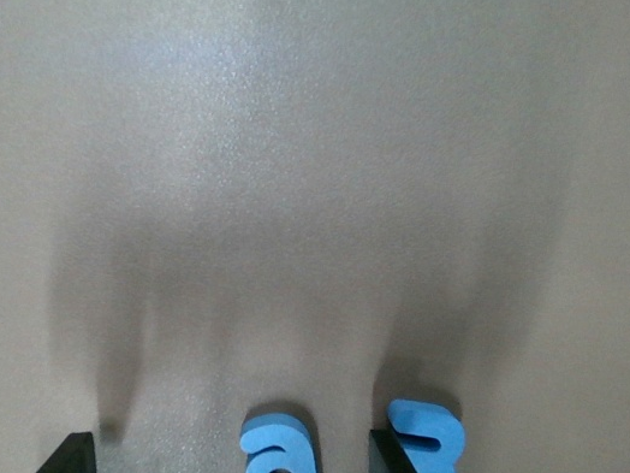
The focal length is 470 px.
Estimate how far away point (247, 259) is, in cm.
15.1
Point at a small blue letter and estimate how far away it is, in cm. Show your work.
Pixel: (280, 472)
Edge pixels: (247, 469), (313, 461)
Size in the image = √((313 − 247)² + (469 − 461)²) = 66 px
True size ≈ 2.2 cm
Depth = focal length × true size / size in the image = 470 × 2.2 / 66 = 15.7 cm
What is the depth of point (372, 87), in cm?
14.3
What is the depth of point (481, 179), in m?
0.146
